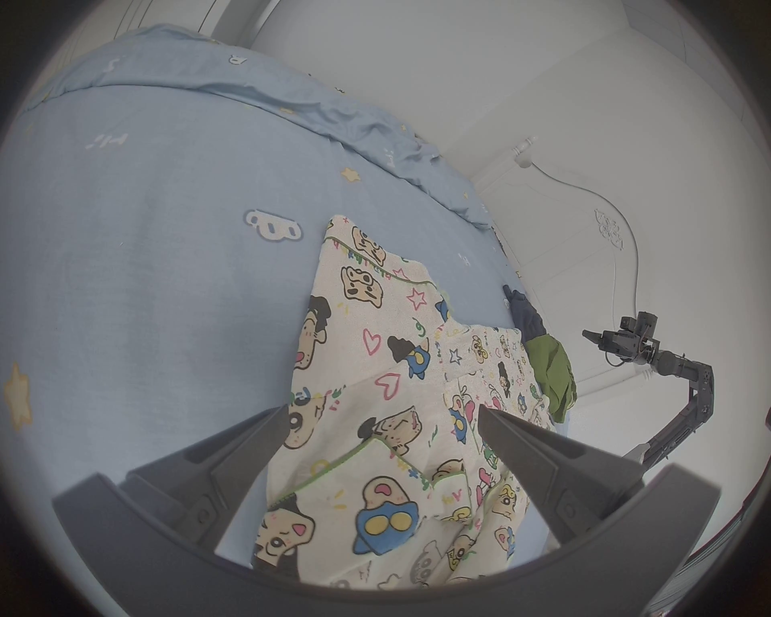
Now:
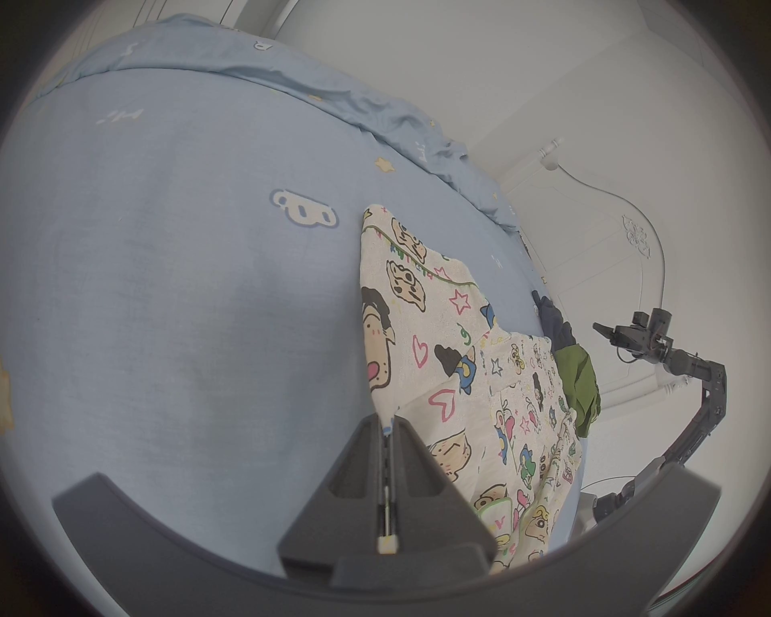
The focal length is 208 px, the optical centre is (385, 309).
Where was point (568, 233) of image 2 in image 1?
[541, 228]
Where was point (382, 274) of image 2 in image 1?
[335, 280]
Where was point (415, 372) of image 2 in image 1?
[364, 359]
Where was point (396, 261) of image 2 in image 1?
[353, 266]
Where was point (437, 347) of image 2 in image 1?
[391, 338]
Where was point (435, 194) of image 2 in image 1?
[402, 198]
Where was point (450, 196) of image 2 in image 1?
[418, 199]
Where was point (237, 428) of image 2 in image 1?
[223, 402]
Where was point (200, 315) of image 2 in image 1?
[192, 319]
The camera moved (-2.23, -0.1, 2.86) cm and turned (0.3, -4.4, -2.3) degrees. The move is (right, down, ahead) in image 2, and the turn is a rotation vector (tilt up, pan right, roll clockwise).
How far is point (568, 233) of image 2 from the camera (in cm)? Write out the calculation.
Match in image 1: (541, 228)
Lens distortion: too large to triangulate
Estimated depth ≈ 81.8 cm
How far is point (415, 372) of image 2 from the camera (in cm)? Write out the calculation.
Match in image 1: (364, 359)
Lens distortion: small
With the camera's turn undone = (364, 359) rotated by (-0.3, 4.4, 2.3) degrees = (378, 359)
Parallax in x = 378 − 415 = -37 px
Pixels from centre = 378 − 385 = -7 px
Depth = (focal length × move right − pixels from centre × move ahead) ÷ parallax = (208 × (-2.23) − (-7) × 2.86) ÷ (-37) = (-463.84 − (-20.02)) ÷ (-37) = -443.82 ÷ (-37) = 12.0 cm
